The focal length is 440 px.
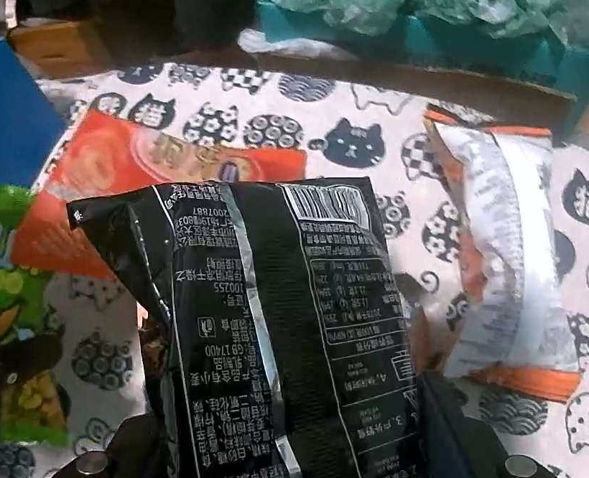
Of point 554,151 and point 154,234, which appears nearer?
point 154,234

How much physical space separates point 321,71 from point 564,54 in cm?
24.0

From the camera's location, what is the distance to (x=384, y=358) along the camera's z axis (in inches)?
4.03

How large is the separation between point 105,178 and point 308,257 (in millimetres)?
135

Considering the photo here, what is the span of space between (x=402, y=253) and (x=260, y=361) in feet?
0.578

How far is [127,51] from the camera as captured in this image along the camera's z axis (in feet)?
2.715

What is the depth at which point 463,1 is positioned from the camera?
1.005 feet

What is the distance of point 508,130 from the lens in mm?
224

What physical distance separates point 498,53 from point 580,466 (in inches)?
13.37

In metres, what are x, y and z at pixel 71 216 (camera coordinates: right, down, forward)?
(-0.055, -0.006, 0.099)

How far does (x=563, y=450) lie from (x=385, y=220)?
16.8 centimetres

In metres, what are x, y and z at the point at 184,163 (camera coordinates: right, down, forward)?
(-0.054, -0.038, 0.212)

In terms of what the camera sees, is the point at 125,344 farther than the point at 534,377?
Yes

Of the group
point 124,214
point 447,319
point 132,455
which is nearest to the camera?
point 132,455

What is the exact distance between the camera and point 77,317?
9.88 inches

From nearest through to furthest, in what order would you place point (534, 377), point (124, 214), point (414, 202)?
point (124, 214)
point (534, 377)
point (414, 202)

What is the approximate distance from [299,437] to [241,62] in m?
0.455

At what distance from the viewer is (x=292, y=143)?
0.949 ft

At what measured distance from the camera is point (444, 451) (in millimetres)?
82

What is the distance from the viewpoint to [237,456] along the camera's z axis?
0.263 ft

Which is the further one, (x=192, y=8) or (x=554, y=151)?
(x=192, y=8)

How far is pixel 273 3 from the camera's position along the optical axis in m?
0.380

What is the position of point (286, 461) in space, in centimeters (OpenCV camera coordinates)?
(-0.2, 4.6, 8.3)
